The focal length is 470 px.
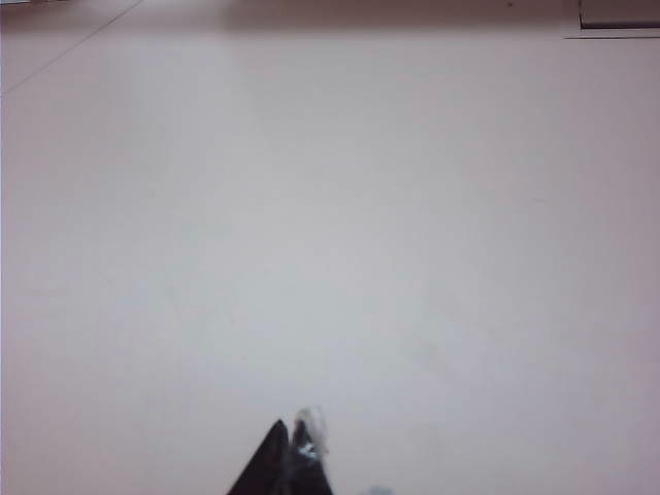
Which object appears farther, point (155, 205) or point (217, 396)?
point (155, 205)

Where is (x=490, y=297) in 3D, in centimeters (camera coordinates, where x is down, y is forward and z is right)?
(2.3, 21.2, 7.0)

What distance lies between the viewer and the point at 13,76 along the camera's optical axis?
490 millimetres

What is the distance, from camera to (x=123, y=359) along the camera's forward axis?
21.8cm

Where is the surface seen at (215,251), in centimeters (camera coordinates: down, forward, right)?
(0.3, 26.1, -6.7)

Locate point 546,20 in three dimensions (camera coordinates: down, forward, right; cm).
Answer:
(-19.3, 40.2, 17.9)

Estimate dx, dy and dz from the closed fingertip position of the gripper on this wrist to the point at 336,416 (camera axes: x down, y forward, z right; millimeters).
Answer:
(30, 89, 9)

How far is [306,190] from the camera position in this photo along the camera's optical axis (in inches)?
11.29

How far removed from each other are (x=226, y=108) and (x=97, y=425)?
256mm

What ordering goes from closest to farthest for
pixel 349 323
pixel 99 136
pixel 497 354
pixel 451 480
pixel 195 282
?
pixel 451 480, pixel 497 354, pixel 349 323, pixel 195 282, pixel 99 136

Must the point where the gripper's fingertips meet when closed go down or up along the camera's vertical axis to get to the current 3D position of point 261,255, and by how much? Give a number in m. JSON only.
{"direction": "up", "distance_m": 0.032}

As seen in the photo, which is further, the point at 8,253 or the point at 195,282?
the point at 8,253

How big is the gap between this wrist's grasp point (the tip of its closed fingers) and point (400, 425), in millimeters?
95

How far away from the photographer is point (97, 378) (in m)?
0.213

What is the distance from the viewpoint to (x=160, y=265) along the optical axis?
0.849ft

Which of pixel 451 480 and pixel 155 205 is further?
pixel 155 205

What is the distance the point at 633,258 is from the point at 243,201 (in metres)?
0.209

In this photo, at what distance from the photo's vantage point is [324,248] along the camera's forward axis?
250 millimetres

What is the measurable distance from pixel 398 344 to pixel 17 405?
0.172 meters

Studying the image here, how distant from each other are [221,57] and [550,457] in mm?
422

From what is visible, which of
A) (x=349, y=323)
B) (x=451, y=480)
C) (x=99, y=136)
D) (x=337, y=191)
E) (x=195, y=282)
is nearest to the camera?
(x=451, y=480)

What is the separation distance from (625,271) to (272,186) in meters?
0.195

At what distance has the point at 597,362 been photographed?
18.4 cm

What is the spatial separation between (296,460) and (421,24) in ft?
1.420

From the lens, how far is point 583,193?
250 mm

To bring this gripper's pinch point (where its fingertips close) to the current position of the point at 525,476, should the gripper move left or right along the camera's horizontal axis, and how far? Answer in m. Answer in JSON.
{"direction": "right", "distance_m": 0.073}

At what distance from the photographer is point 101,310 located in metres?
0.241
